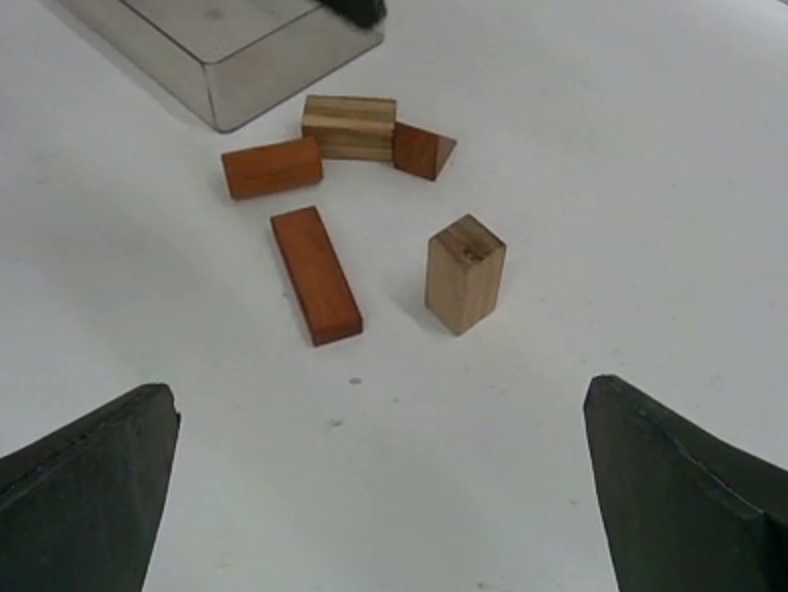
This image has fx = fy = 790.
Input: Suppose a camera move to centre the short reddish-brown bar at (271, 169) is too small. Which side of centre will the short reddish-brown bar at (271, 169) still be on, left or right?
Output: Left
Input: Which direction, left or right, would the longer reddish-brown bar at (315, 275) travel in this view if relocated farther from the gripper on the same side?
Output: Left
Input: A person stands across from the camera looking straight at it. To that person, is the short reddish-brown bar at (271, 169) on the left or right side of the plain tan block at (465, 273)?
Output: Right
